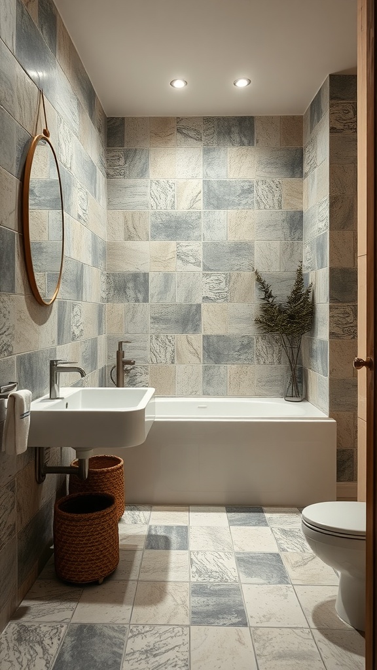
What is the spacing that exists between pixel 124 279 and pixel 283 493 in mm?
2013

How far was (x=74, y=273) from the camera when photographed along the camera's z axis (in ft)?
10.1

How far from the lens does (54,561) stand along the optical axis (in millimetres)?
2377

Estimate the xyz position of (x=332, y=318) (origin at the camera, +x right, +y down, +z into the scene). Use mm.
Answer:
(954, -106, 3361)

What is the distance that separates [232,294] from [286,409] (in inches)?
39.3

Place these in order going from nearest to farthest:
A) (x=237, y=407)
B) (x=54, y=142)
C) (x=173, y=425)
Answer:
(x=54, y=142) → (x=173, y=425) → (x=237, y=407)

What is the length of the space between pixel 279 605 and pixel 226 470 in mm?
1185

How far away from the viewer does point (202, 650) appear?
184cm

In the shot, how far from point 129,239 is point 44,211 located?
1.65 metres

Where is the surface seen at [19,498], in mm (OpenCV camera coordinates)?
(-716, 694, 2150)

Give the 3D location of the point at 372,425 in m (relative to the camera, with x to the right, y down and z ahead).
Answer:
(0.51, 0.25, 1.41)

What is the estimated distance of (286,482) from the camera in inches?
129

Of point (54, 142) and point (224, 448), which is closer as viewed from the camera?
point (54, 142)

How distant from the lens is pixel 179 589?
227 centimetres

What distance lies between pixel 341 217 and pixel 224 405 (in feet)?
5.35

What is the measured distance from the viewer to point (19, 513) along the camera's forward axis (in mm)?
2139

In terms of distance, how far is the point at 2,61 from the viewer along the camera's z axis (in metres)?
1.92

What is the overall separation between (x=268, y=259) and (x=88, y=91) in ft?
5.84

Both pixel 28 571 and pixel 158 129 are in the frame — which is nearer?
pixel 28 571

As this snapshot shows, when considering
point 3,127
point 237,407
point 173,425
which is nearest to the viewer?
point 3,127

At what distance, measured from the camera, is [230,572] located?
2.43 m

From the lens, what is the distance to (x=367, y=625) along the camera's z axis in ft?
4.71

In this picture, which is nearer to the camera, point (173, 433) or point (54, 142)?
point (54, 142)
